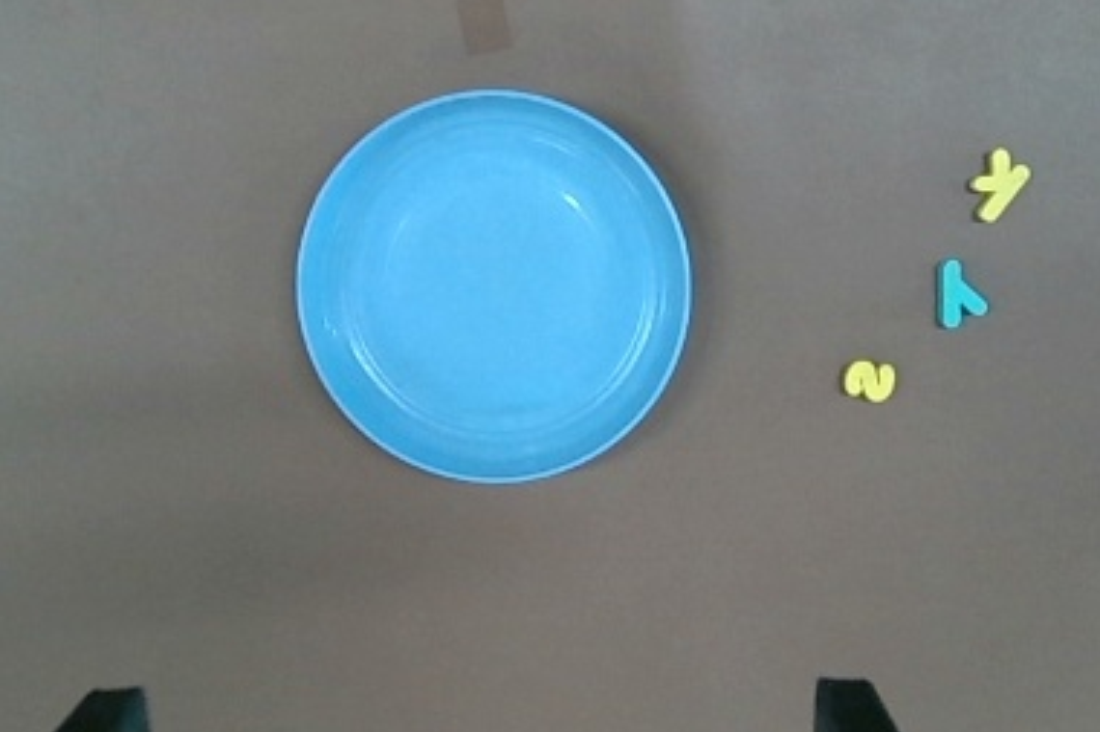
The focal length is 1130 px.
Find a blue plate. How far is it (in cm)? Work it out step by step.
Location: (496, 267)
Endpoints: (355, 148), (633, 426)
Span in pixels = √((633 − 355)² + (426 − 148)²) = 393 px
Physical span ≈ 19.8 cm
Depth = focal length × physical span / span in pixels = 1130 × 19.8 / 393 = 56.9 cm
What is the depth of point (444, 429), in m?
0.584
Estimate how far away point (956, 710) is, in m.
0.601
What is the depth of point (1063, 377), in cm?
58.3
